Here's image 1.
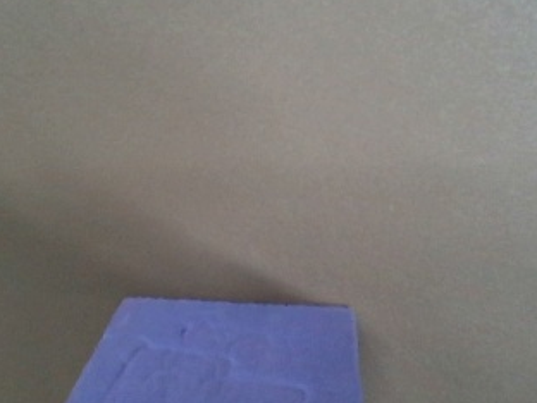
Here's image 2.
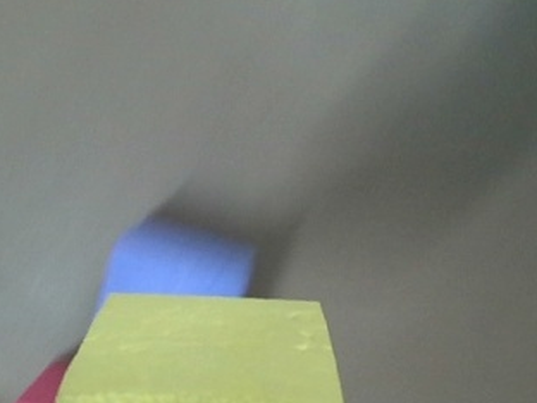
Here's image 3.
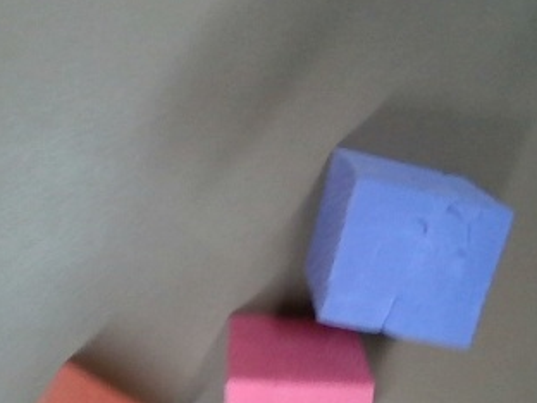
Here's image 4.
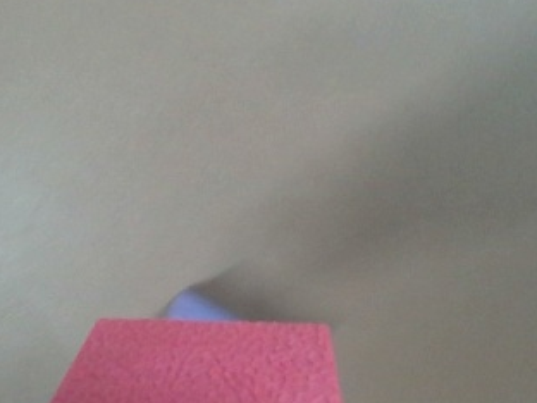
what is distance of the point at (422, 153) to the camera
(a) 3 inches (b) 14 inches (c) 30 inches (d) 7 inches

(b) 14 inches

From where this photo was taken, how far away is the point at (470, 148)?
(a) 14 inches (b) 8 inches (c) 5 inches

(a) 14 inches

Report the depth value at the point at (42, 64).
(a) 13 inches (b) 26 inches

(a) 13 inches

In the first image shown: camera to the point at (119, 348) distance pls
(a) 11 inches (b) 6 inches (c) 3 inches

(b) 6 inches

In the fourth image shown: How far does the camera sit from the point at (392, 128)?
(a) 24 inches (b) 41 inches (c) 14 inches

(c) 14 inches

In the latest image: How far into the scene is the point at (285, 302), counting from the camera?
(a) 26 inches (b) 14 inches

(b) 14 inches

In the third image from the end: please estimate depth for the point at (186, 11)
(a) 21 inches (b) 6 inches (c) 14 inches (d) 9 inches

(c) 14 inches

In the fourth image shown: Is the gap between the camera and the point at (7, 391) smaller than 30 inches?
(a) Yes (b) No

(a) Yes

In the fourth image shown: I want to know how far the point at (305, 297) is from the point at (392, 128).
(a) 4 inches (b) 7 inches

(a) 4 inches

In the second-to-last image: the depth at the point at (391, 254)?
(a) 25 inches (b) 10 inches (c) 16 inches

(b) 10 inches

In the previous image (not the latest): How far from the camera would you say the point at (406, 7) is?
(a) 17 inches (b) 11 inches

(b) 11 inches

